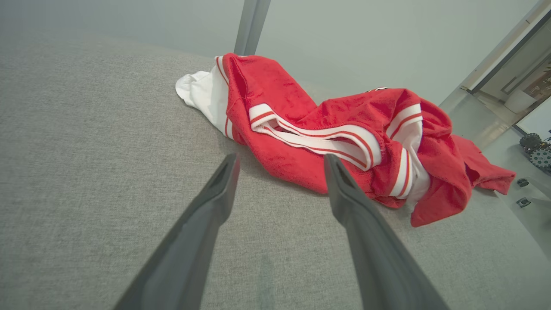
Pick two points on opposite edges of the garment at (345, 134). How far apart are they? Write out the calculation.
True size: about 32.1 cm
Opposite edges: (183, 77), (471, 179)
Apparent size = sqrt((471 - 183)^2 + (179 - 77)^2) = 306 px
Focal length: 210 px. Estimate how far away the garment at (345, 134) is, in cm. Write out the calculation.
Distance = focal length * true size / apparent size = 210 * 32.1 / 306 = 22.0 cm
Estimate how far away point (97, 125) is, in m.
0.183
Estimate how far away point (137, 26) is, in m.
0.511
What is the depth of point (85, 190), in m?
0.146
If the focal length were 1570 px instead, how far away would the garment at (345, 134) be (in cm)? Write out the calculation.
Distance = focal length * true size / apparent size = 1570 * 32.1 / 306 = 164.7 cm
